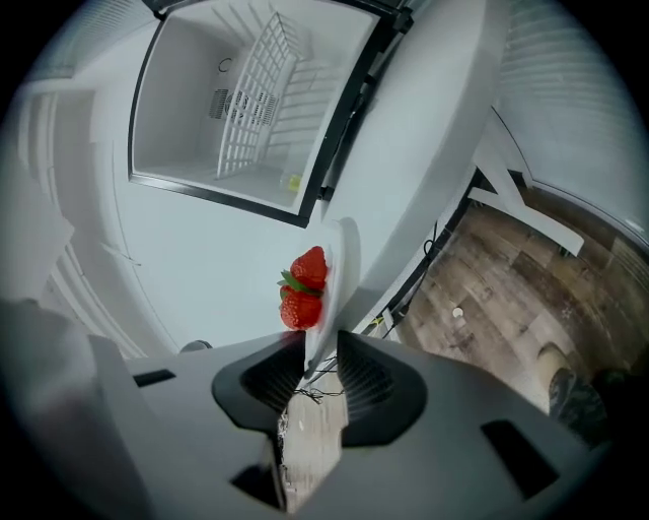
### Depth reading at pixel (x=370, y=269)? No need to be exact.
The camera sees pixel (x=370, y=269) at a depth of 0.08m.

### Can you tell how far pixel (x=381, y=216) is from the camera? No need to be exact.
The distance from the camera to pixel (x=381, y=216) is 0.10m.

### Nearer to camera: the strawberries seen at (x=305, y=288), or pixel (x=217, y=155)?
Looking at the strawberries seen at (x=305, y=288) and pixel (x=217, y=155), what sits nearer the lens is the strawberries seen at (x=305, y=288).

